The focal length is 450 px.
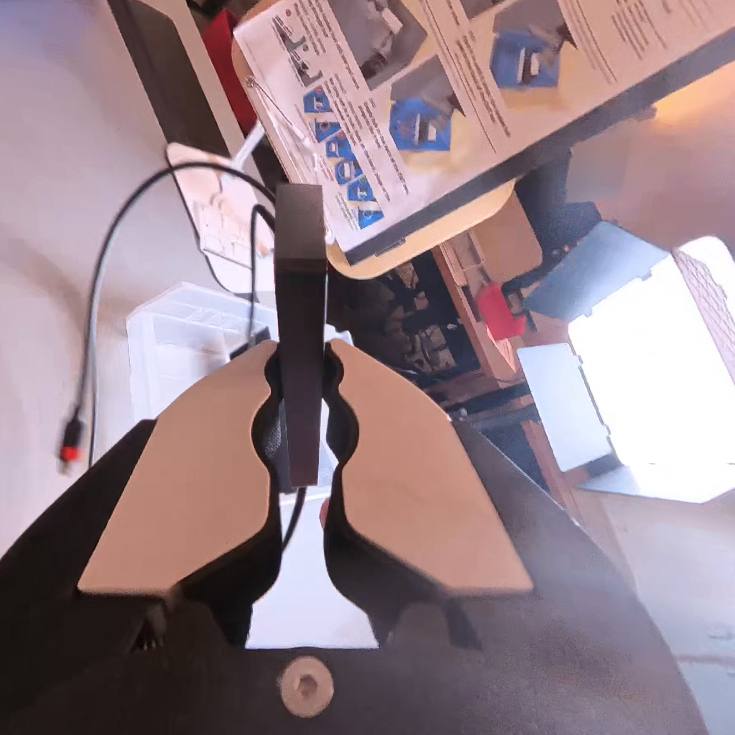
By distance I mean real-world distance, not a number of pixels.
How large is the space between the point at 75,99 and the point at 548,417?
0.725 m

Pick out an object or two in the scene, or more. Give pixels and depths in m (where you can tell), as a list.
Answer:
- leaning poster board (465, 44): 0.508 m
- black usb hub (298, 280): 0.088 m
- black usb cable (97, 291)

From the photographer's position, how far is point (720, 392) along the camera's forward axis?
46.0 centimetres

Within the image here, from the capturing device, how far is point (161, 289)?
0.498m

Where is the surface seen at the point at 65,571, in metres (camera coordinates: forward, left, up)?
(0.059, 0.045, -0.030)

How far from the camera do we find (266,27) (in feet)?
1.677

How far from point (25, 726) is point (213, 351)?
51.8 cm

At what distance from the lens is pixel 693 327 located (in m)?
0.472

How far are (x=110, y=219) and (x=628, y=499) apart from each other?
16.479 feet

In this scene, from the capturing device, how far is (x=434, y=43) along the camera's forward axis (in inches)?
20.07

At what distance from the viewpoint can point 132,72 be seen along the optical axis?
22.96 inches

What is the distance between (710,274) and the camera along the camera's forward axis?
17.43 inches

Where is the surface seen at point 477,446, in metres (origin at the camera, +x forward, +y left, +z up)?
(0.092, -0.021, -0.016)

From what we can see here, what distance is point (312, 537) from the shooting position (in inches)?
22.60

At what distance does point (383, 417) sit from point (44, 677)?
0.227 feet
